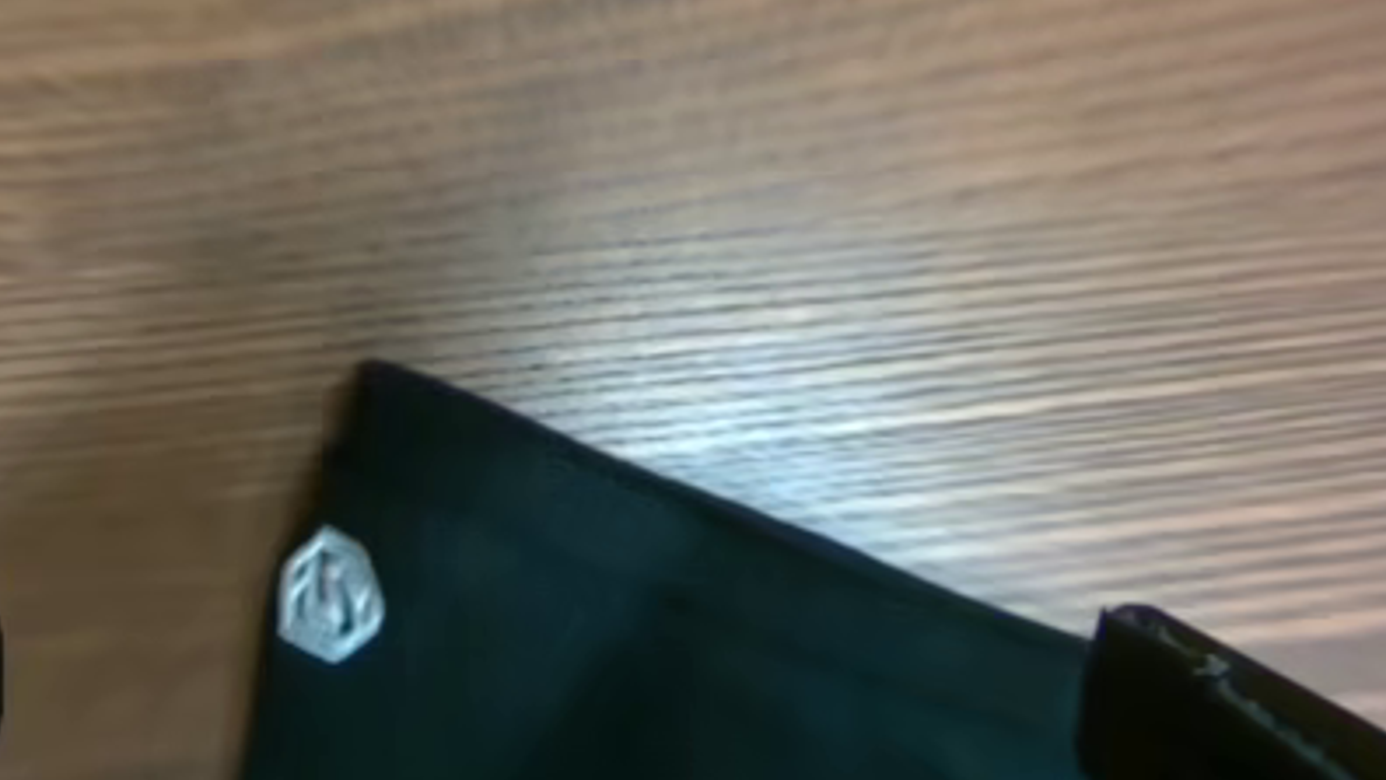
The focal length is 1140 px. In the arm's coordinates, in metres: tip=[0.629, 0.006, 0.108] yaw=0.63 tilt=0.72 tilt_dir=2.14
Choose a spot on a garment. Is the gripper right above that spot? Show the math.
Garment: pixel (659, 690)
Going straight down, the gripper lands at: (514, 600)
Gap right in the image ≈ 0.024 m
Gap up in the image ≈ -0.014 m
Image right, in the arm's axes = (cos(yaw), sin(yaw)) = (cos(0.63), sin(0.63)) = (0.808, 0.589)
Image up, in the arm's axes = (-sin(yaw), cos(yaw)) = (-0.589, 0.808)
Move = gap right × image right + gap up × image up = 0.024 × (0.808, 0.589) + (-0.014) × (-0.589, 0.808) = (0.028, 0.003) m
Goal = tip + move = (0.629, 0.006) + (0.028, 0.003) = (0.657, 0.009) m
Distance to move = √(0.028² + 0.003²) = 0.028 m
Lined up (within 0.02 m)? 0.028 ≥ 0.02, so no
